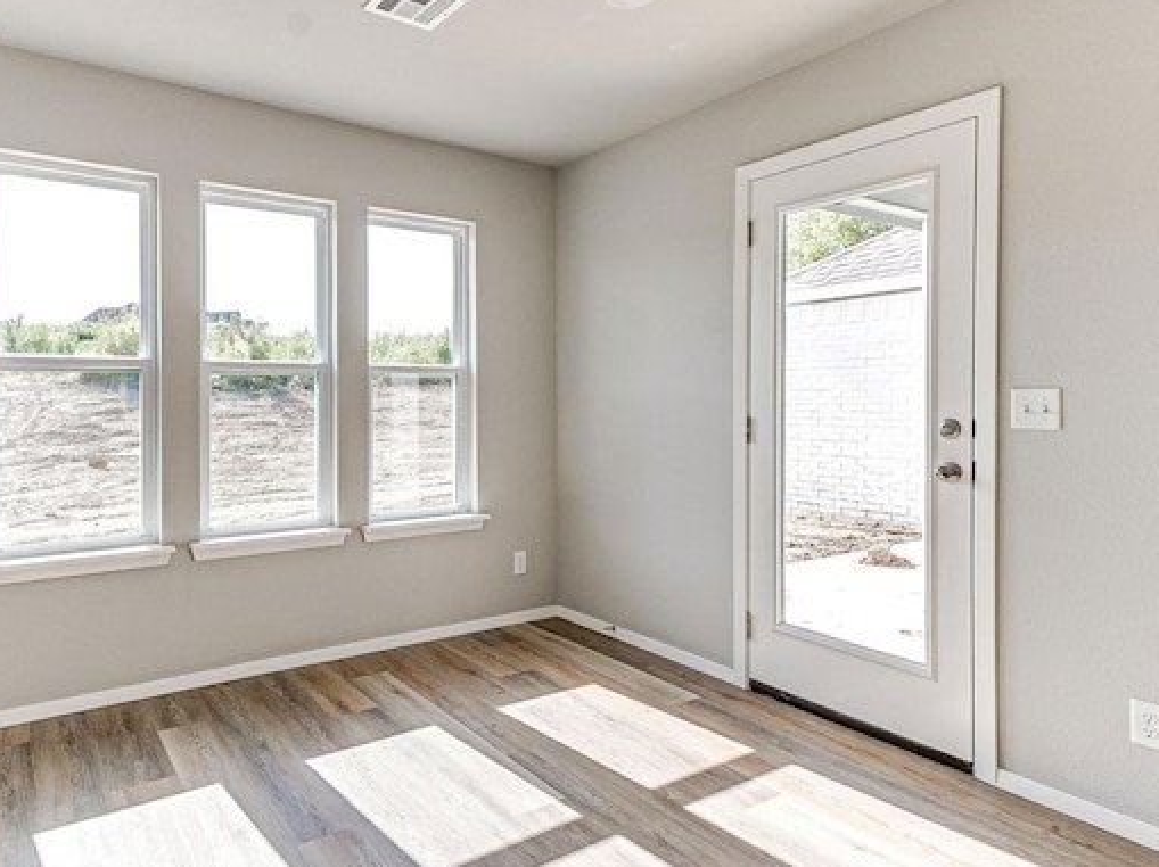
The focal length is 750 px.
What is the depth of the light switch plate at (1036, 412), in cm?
230.5
